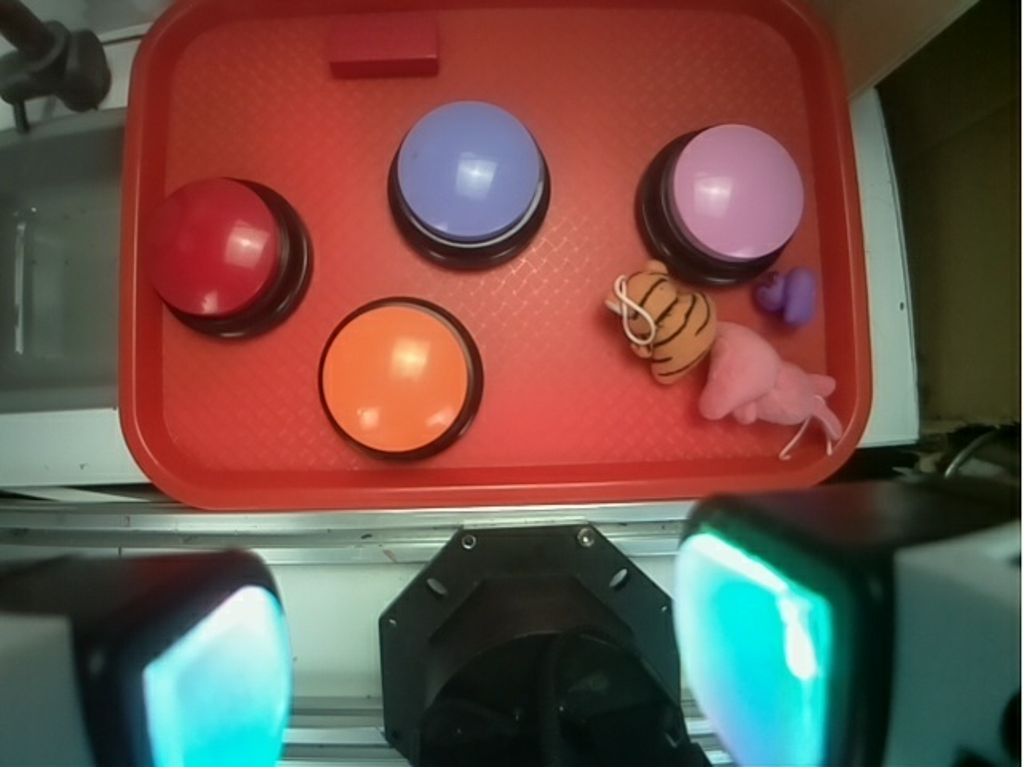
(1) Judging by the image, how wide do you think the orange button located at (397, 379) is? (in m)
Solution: 0.079 m.
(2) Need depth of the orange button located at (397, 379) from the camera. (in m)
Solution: 0.251 m.
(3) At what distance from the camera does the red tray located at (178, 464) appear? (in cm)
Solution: 27.5 cm.
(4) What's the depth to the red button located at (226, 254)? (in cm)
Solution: 25.6 cm.
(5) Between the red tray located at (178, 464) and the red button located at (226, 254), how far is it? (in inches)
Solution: 4.5 in.
